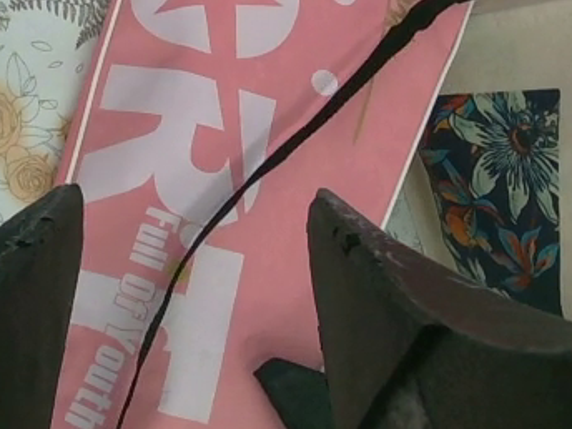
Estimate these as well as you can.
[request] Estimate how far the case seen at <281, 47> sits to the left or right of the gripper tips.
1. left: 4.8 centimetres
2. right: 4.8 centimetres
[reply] 2.
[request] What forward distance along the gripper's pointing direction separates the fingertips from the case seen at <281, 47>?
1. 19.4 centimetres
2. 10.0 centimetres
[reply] 1.
